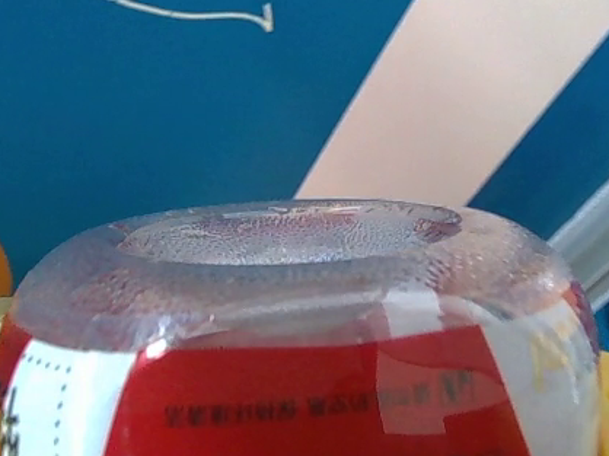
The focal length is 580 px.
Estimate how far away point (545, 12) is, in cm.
23.3
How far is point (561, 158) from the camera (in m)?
0.313
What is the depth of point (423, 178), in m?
0.282
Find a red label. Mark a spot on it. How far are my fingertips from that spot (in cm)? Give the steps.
Where the fingertips would meet: pixel (309, 361), depth ≈ 9.4 cm
Red label: pixel (407, 417), depth ≈ 4.6 cm
Forward = object depth - fingertip depth = 4.6 - 9.4 = -4.8 cm
Right of the fingertips ≈ 0.7 cm
Down from the fingertips ≈ -1.3 cm
Distance = √(forward² + right² + down²) = √((-4.8)² + 0.7² + (-1.3)²) = 5.0 cm
